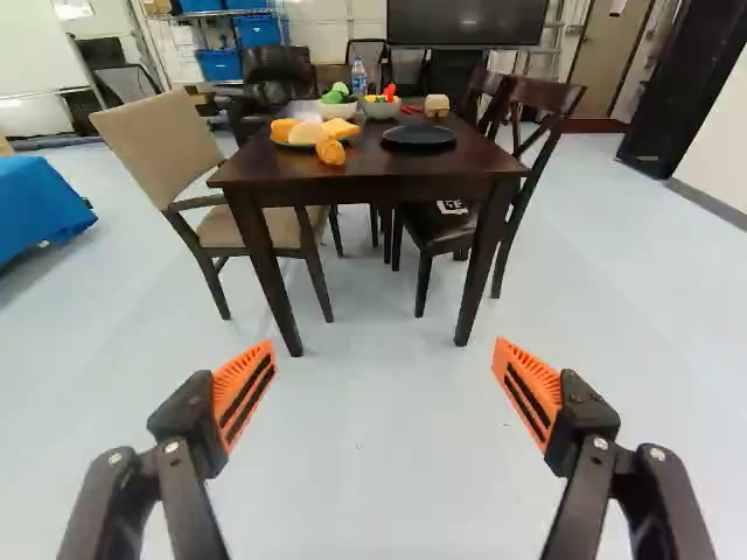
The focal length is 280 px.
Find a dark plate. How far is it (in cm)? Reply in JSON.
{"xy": [413, 134], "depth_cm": 94.1}
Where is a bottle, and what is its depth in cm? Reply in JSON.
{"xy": [358, 78], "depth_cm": 114.4}
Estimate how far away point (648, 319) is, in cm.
129.8
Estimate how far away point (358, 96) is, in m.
1.185
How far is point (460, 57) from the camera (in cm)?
316.8
